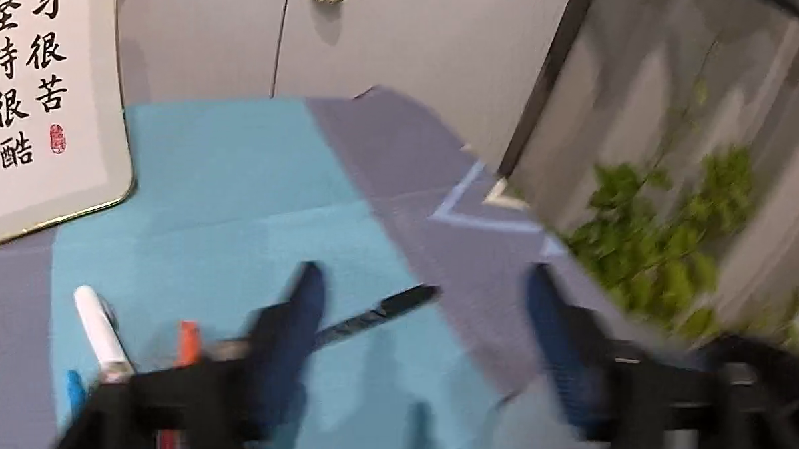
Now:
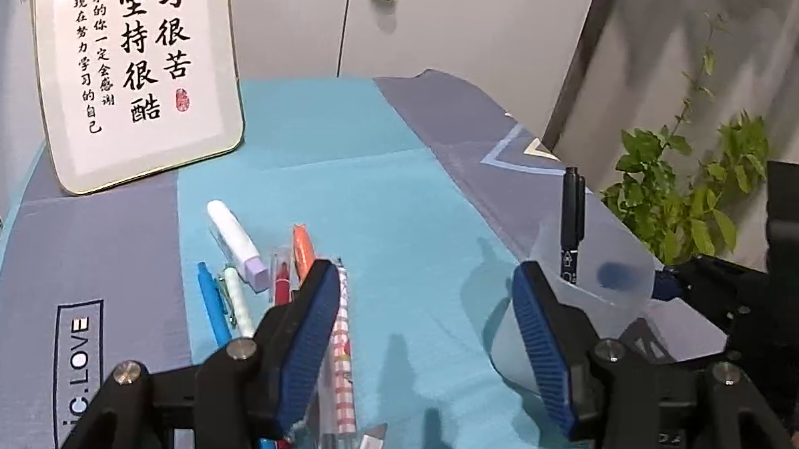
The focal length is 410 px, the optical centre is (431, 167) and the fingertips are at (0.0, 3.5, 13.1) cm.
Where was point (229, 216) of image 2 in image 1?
[100, 310]
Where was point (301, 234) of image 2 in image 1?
[189, 335]
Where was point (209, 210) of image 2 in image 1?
[77, 300]
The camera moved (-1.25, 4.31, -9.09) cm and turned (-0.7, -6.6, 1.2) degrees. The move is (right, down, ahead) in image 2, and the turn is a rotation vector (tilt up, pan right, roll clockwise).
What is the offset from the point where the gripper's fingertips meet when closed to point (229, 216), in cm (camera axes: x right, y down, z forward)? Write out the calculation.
In image 1: (100, 310)
Lens distortion: too large to triangulate
Estimated depth ≈ 26.0 cm
Right of the camera ≈ -14.1 cm
Down from the camera ≈ 3.5 cm
Offset = (right, down, depth) - fingertips = (-14.1, 3.5, 26.0) - (0.0, 3.5, 13.1) = (-14.1, 0.0, 12.9) cm
Would the fingertips close on that exact spot? no
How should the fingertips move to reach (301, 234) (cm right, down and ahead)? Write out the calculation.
In image 1: (189, 335)
Lens distortion: too large to triangulate
Estimated depth ≈ 28.3 cm
Right of the camera ≈ -9.4 cm
Down from the camera ≈ 4.9 cm
Offset = (right, down, depth) - fingertips = (-9.4, 4.9, 28.3) - (0.0, 3.5, 13.1) = (-9.4, 1.4, 15.2) cm
Would the fingertips close on that exact spot? no
